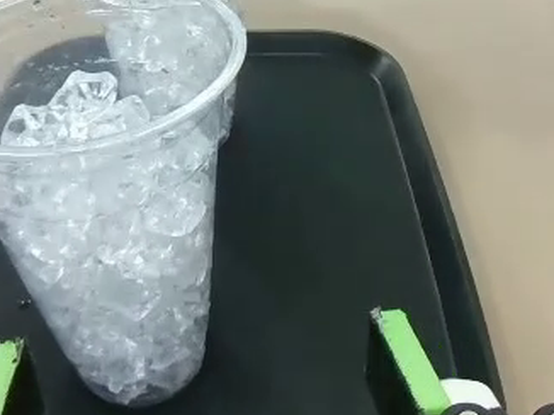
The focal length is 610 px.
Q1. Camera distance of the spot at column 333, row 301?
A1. 0.283 meters

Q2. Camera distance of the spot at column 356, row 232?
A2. 0.313 meters

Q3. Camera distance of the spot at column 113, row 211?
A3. 0.150 meters

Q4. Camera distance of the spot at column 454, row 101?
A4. 0.400 meters

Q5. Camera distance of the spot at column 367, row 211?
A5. 0.323 meters

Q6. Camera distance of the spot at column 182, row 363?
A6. 0.228 meters

